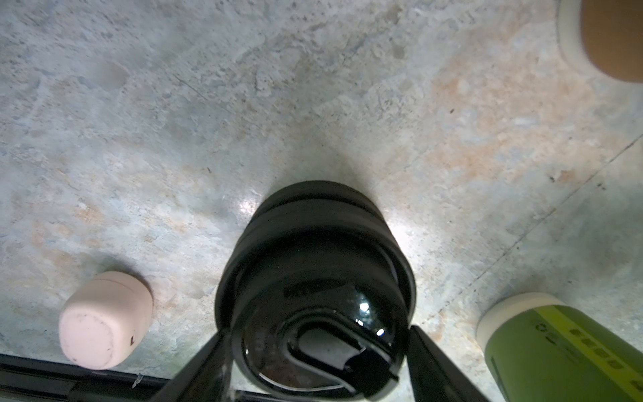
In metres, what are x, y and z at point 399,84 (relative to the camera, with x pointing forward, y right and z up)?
(0.105, 0.038, 0.053)

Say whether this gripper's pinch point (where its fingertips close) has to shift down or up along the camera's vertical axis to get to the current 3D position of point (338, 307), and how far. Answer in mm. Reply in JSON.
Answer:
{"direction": "up", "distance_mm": 17}

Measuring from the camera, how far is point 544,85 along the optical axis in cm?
10.4

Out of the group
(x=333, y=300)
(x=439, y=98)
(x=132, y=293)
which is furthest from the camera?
(x=132, y=293)

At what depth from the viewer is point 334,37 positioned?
98mm

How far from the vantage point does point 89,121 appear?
112mm

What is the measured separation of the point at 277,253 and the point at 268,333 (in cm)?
2.8

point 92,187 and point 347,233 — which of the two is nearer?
point 347,233

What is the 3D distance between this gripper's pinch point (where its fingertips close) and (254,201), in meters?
0.072

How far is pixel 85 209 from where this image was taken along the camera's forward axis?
5.12 inches

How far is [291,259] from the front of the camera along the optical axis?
0.079 m

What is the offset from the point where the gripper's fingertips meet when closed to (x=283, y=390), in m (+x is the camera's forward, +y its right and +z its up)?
(0.002, -0.013, -0.022)

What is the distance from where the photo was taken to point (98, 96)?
0.108 m

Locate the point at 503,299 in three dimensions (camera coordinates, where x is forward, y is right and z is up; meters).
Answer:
(0.153, 0.128, -0.059)

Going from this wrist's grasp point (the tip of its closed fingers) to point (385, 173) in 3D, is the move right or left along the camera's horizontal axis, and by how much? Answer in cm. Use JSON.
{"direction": "right", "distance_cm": 3.7}

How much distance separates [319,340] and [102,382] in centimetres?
22.6

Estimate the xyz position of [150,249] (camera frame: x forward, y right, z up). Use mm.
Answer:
(140, -103, -25)

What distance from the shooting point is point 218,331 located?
8.6cm

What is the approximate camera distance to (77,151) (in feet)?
0.386

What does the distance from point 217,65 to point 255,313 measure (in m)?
0.101

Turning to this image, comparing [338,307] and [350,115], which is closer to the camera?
[338,307]

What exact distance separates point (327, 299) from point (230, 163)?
0.268 ft

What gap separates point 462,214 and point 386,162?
0.180 ft

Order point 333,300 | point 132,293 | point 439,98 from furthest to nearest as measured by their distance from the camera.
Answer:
1. point 132,293
2. point 439,98
3. point 333,300

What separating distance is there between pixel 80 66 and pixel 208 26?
63mm

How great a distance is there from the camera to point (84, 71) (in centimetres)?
10.4

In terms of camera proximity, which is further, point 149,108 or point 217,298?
point 149,108
